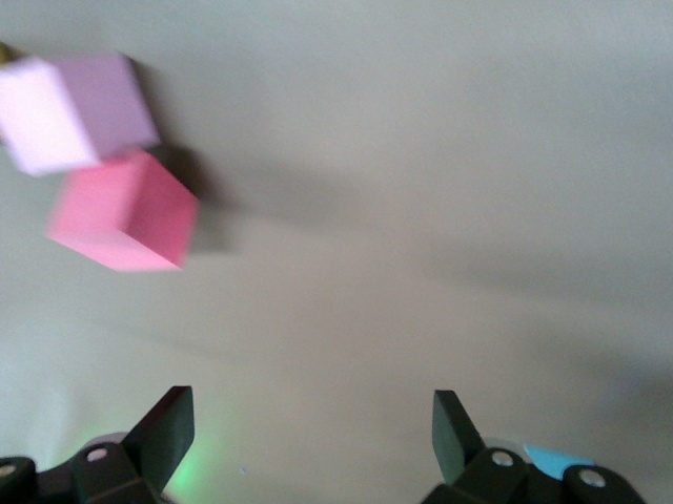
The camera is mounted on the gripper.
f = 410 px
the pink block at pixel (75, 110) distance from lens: 238 mm.
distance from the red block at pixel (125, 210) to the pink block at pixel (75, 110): 63 mm.
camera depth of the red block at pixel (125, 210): 255 mm.
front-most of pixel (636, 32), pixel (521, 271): Pixel (636, 32).
